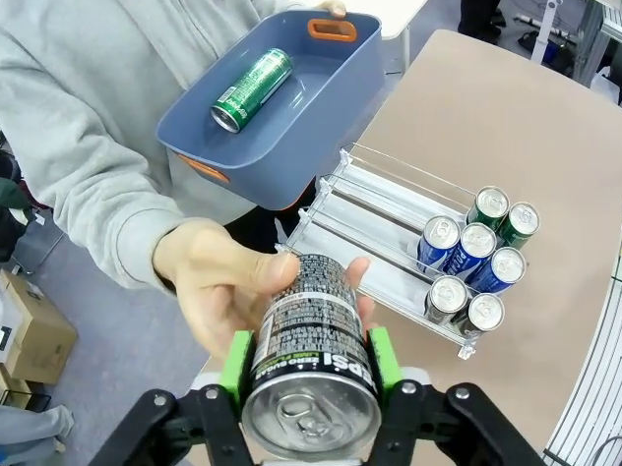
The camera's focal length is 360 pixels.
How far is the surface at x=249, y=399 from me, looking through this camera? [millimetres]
Close to 105 millimetres.
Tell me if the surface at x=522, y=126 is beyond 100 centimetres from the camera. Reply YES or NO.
NO.
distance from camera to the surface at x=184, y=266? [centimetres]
That's 24.6 centimetres.
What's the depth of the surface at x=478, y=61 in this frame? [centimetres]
Roughly 75.8 centimetres from the viewpoint.
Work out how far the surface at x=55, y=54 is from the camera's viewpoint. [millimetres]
Estimated at 308 millimetres.
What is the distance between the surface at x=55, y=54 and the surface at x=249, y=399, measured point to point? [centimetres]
They're about 44.5 centimetres apart.
